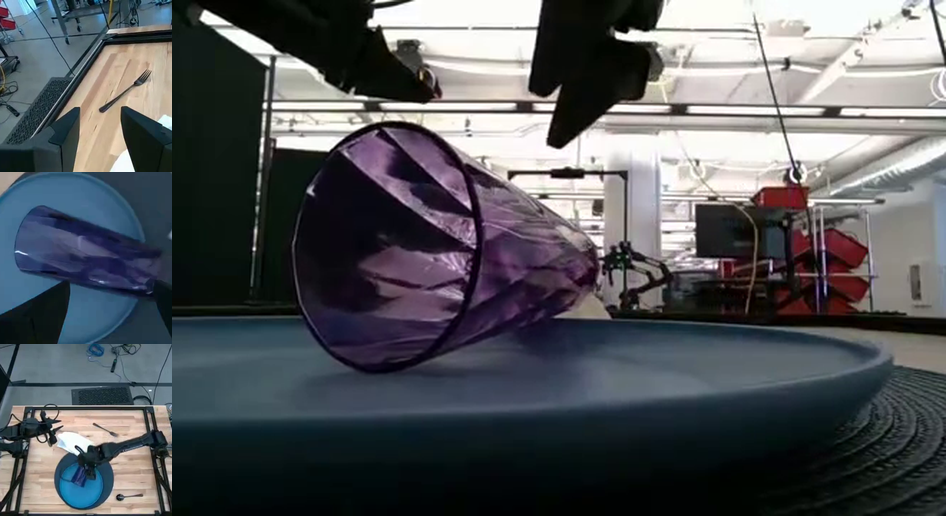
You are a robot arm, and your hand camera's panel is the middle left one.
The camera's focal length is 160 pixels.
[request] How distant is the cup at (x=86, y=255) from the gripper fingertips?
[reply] Around 7.3 centimetres.
